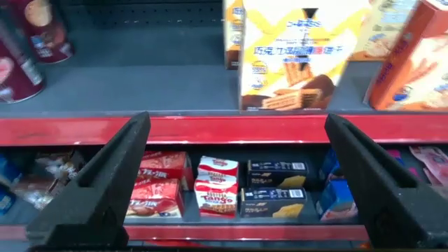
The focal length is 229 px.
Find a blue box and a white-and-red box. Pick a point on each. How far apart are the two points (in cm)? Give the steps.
Blue box: pixel (340, 196), depth ≈ 53.8 cm
White-and-red box: pixel (216, 185), depth ≈ 54.9 cm
Offset in the image plane ≈ 29.5 cm
Depth offset = 54.9 - 53.8 = 1.1 cm
Straight-line distance = √(offset in the image plane² + depth offset²) = √(29.5² + 1.1²) = 29.5 cm
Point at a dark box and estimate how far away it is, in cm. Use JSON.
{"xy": [276, 192], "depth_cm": 57.5}
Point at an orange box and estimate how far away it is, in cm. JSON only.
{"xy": [413, 56], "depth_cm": 25.7}
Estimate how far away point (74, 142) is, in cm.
33.1
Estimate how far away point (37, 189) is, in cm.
56.2
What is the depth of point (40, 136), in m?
0.330
